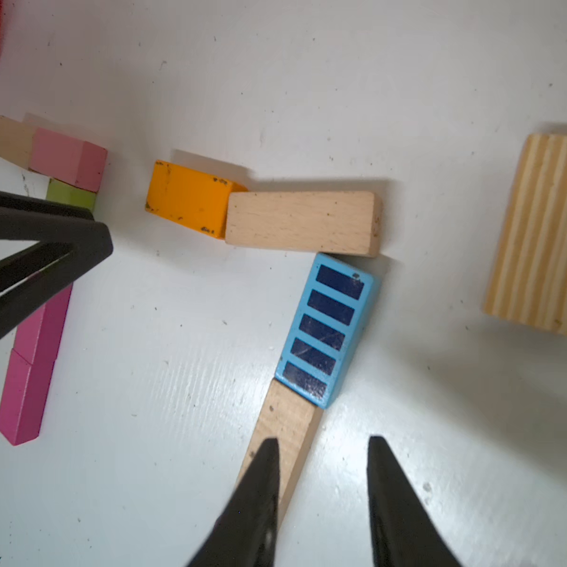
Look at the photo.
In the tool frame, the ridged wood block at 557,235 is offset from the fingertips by 8cm to the right, 5cm up and 4cm forward.
